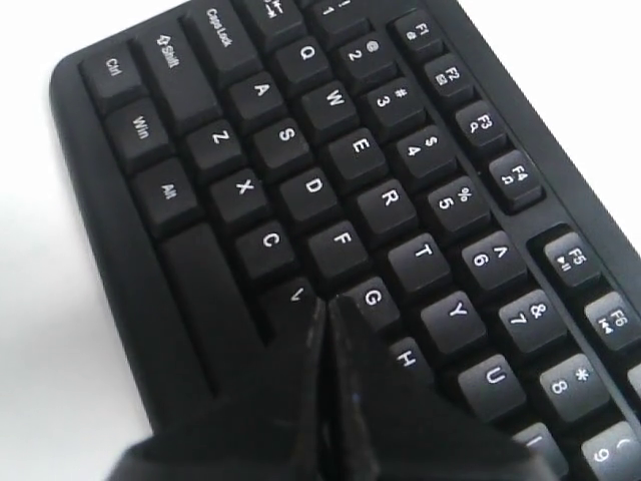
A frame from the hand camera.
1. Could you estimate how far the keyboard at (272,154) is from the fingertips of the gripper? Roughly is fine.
about 65 millimeters
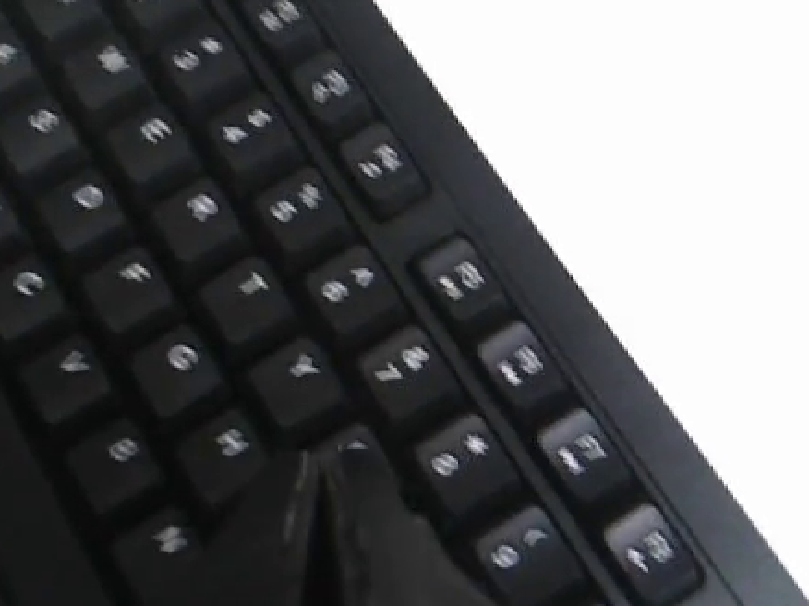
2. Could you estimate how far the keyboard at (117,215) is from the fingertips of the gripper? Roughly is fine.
about 91 millimeters
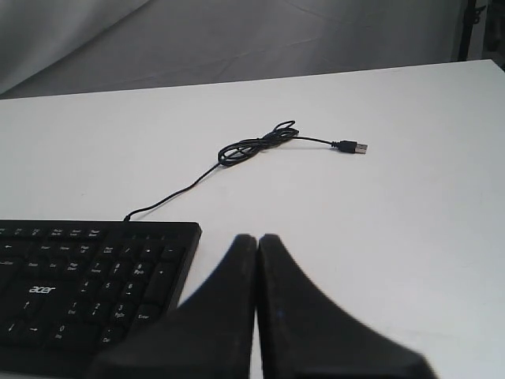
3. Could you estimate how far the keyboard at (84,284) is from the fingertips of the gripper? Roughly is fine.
about 252 millimeters
